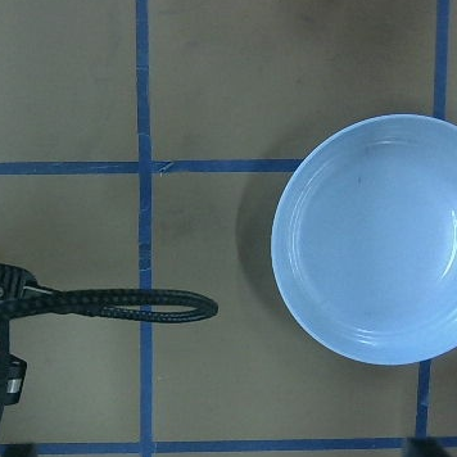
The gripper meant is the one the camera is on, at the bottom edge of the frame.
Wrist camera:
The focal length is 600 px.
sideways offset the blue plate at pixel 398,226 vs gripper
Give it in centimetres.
right 17.3 centimetres
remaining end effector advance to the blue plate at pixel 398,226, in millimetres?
337 millimetres
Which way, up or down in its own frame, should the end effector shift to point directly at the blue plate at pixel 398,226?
up
